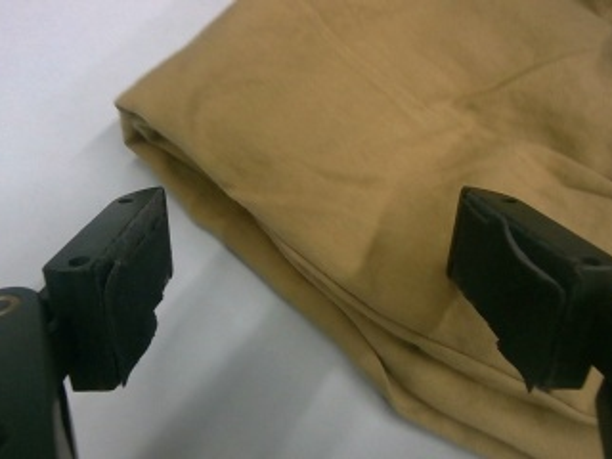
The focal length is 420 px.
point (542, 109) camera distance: 144mm
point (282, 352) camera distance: 121mm
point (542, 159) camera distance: 138mm
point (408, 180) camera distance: 127mm
